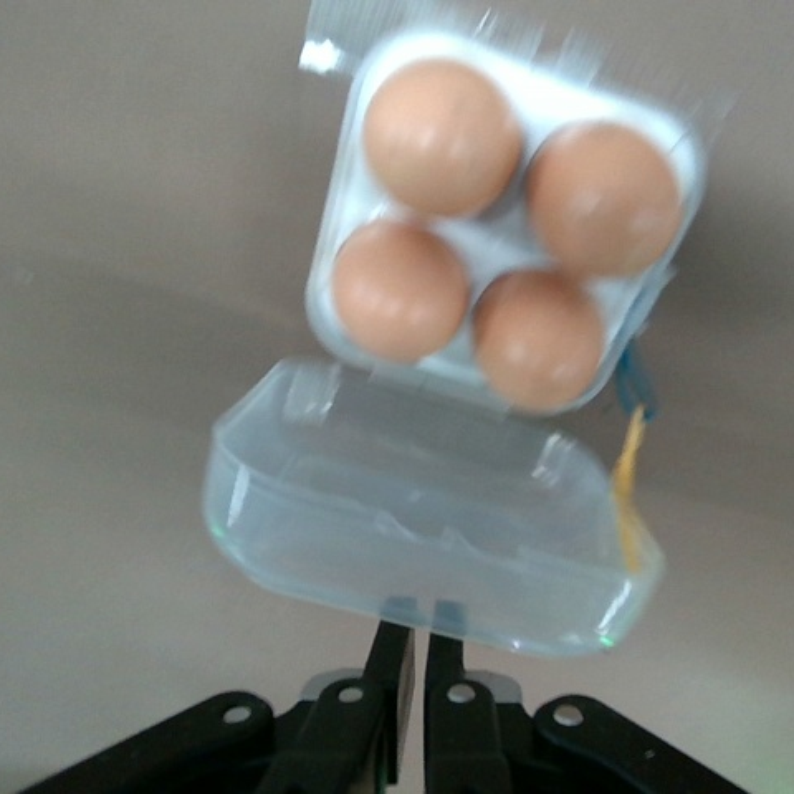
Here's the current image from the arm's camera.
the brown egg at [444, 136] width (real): 4.1 centimetres
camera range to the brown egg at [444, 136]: 16.6 centimetres
